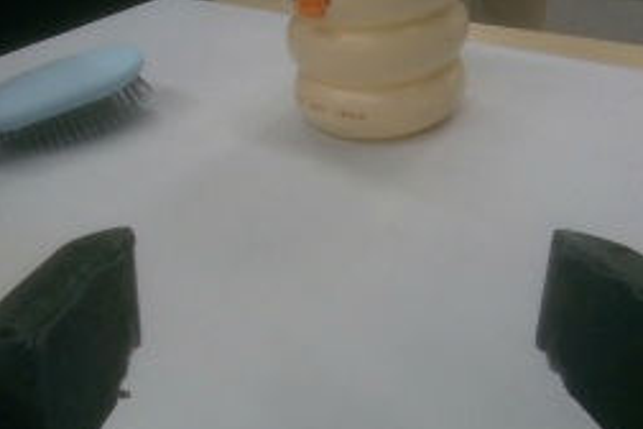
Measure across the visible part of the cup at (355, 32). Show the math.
Actual span ~ 9.8 cm
Opposite edges: (287, 37), (468, 24)
Span in pixels = sqrt((468 - 287)**2 + (37 - 24)**2) = 181 px
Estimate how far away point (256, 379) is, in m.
0.198
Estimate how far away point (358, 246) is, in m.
0.249
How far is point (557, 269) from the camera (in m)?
0.092
